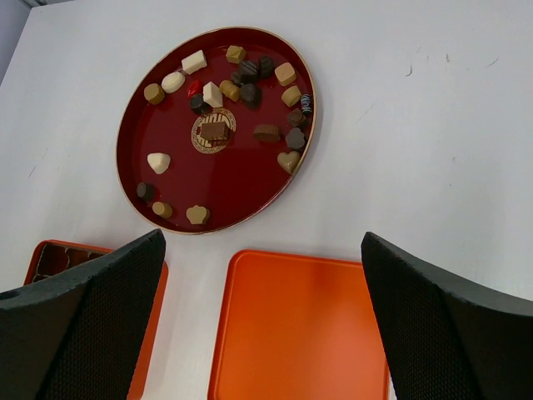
The round red plate at (236,181) lies ahead of the gripper tips, along the gripper axis, by 0.205 m.
Measured from the fingertips, the chocolate at (251,93) is 0.320 m away.
The horizontal offset in the image from the tool tip to the round red plate at (236,181) is 0.039 m left.
